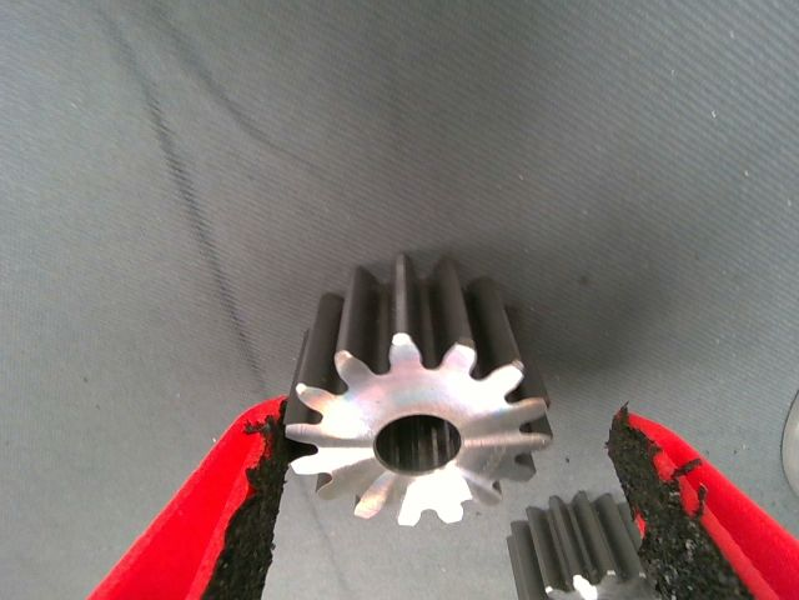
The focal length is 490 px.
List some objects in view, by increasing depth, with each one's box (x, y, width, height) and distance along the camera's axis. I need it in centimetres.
- metal gear: [286, 256, 266, 269]; 8.0 cm
- round silver metal object: [286, 332, 265, 193]; 8.5 cm
- metal gear: [507, 491, 152, 109]; 14.3 cm

